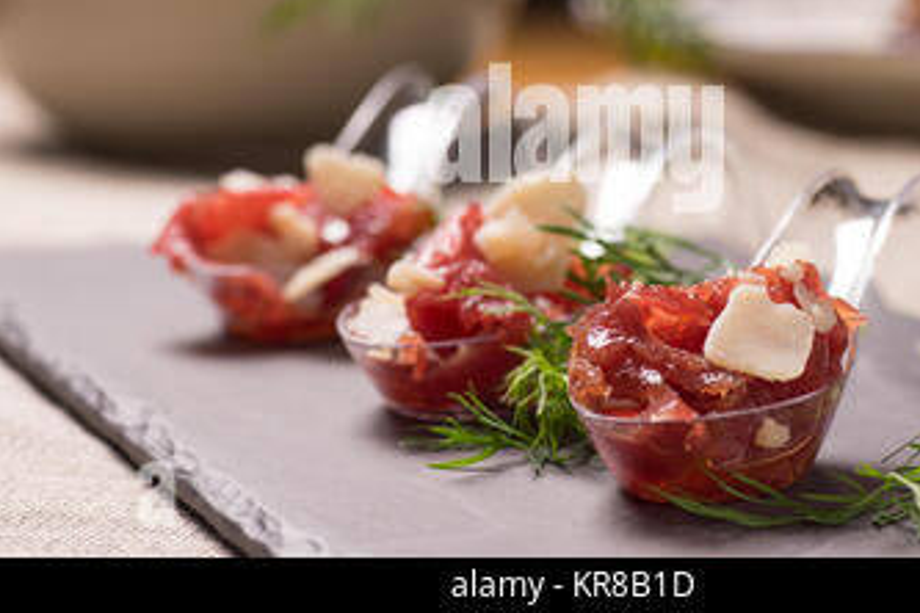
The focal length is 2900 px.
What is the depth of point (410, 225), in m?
0.526
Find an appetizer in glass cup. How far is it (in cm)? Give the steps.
Pixel: (714, 379)
Endpoints: (584, 423), (863, 318)
Size in pixels = sqrt((863 - 584)^2 + (423 - 318)^2) = 298 px
Actual size: about 4.3 cm
Depth = focal length * actual size / size in pixels = 2900 * 4.3 / 298 = 41.8 cm
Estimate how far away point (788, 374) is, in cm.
41.8
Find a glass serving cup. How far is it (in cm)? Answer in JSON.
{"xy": [849, 277], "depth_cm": 46.4}
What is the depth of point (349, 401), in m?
0.481
